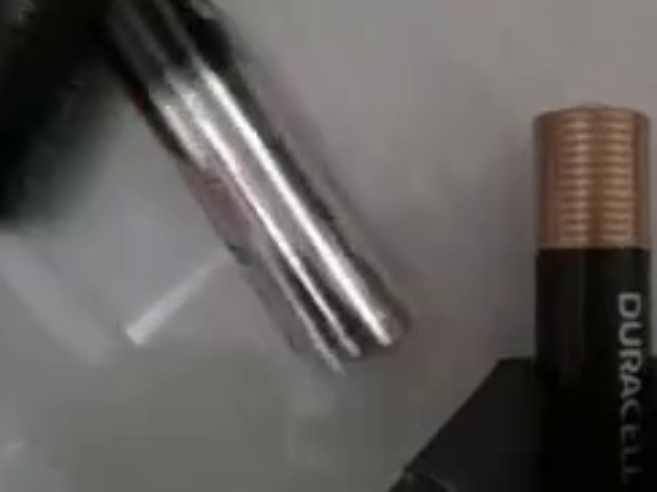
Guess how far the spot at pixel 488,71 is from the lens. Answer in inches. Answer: Looks like 4.3 inches.
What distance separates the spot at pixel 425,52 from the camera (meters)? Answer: Its depth is about 0.112 meters.
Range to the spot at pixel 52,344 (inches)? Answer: Approximately 4.7 inches.
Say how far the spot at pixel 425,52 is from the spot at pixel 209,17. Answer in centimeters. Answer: About 2.6 centimeters.
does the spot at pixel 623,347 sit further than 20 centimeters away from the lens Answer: no
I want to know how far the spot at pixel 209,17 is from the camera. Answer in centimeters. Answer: 10.7 centimeters, roughly.
